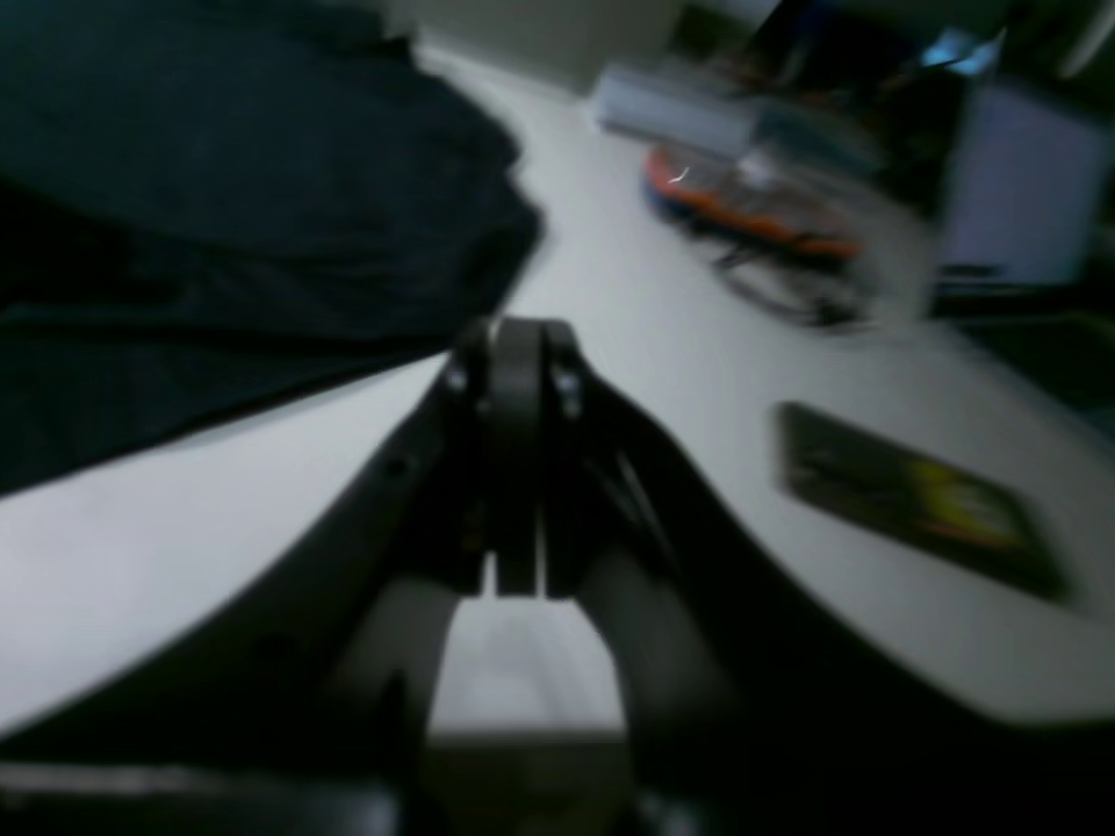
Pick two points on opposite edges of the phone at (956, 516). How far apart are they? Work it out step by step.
Real span ≈ 16.1 cm
Edge pixels: (782, 445), (1055, 556)
Span in the image = √((1055 − 782)² + (556 − 445)²) = 295 px
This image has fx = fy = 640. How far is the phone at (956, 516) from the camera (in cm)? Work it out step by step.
Distance = focal length × real span / span in the image = 640 × 16.1 / 295 = 34.9 cm
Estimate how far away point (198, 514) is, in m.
0.22
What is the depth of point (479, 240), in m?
0.43
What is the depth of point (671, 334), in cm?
41.7
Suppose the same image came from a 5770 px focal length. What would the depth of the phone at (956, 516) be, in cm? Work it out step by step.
Distance = focal length × real span / span in the image = 5770 × 16.1 / 295 = 314.9 cm
